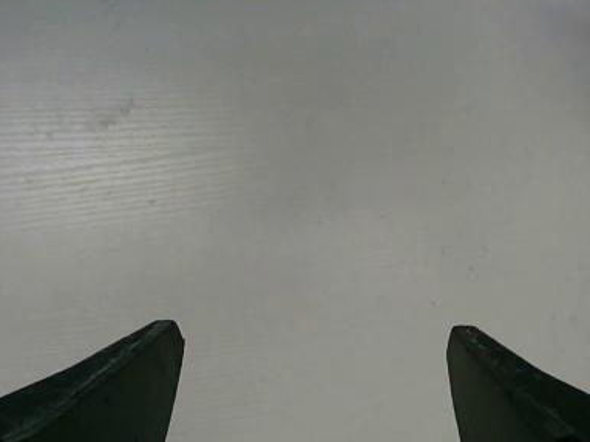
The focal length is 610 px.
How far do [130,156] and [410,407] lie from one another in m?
0.255

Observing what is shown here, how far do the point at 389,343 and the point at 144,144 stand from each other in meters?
0.215

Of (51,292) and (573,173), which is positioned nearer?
(51,292)

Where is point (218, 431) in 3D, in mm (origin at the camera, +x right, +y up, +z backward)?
(-50, -137, -388)

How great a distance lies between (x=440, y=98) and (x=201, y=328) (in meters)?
0.243

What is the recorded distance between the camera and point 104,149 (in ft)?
1.336

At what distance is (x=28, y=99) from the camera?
405mm

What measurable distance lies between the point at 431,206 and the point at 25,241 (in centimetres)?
27.4

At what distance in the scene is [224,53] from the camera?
432 millimetres

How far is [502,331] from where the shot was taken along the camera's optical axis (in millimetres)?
432

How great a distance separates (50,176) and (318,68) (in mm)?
196

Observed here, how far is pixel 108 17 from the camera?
423 mm

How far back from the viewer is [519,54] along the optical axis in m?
0.473

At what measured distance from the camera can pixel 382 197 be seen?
0.434 metres

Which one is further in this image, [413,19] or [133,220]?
[413,19]

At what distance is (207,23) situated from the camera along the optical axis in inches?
17.08

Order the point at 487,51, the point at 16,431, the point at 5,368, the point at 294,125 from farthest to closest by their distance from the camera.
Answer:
the point at 487,51, the point at 294,125, the point at 5,368, the point at 16,431

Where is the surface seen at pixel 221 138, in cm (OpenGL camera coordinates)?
(-4.9, 5.6, -42.2)

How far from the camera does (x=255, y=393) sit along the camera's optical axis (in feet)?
1.299

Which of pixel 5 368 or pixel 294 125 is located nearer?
pixel 5 368

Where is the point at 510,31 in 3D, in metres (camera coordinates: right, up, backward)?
(0.170, 0.149, -0.475)

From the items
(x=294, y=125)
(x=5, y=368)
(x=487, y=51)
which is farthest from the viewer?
(x=487, y=51)

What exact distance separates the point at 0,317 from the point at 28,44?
0.177 meters
